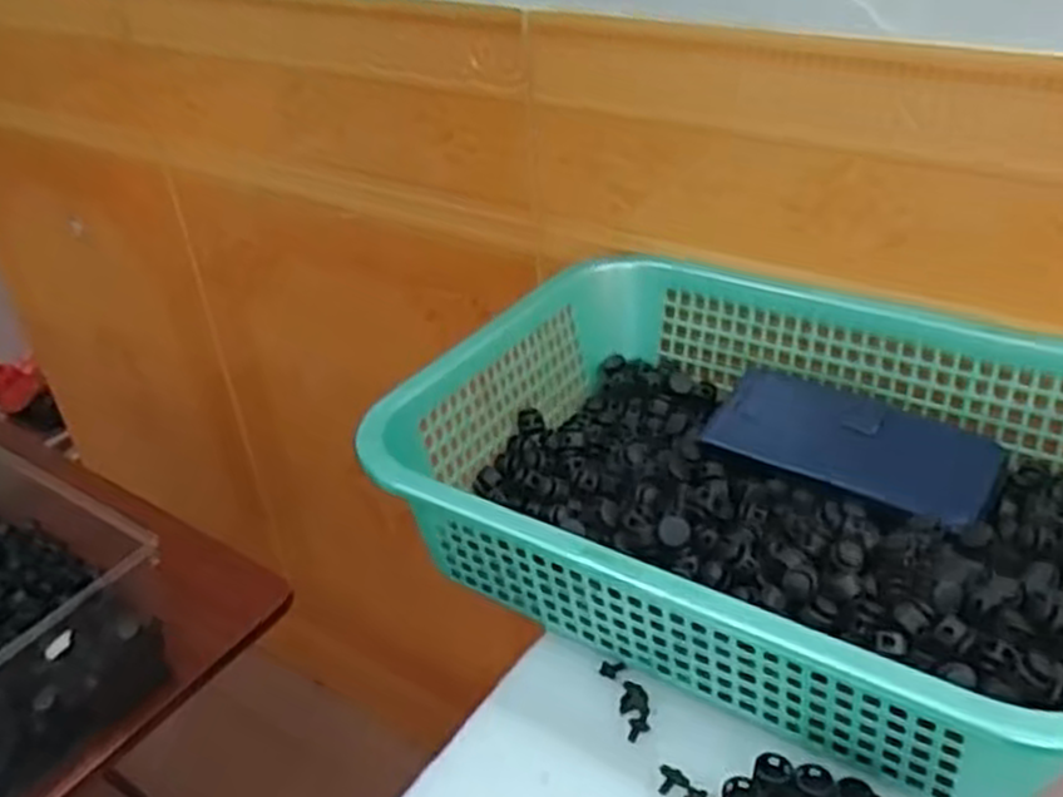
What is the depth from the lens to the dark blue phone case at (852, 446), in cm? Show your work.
Opposite edges: (722, 402), (995, 495)
Physical size across the view ≈ 16.8 cm
Size in pixels = √((995 − 722)² + (495 − 402)²) = 288 px
Focal length ≈ 990 px
Depth = focal length × physical size ÷ size in pixels = 990 × 16.8 ÷ 288 = 57.8 cm
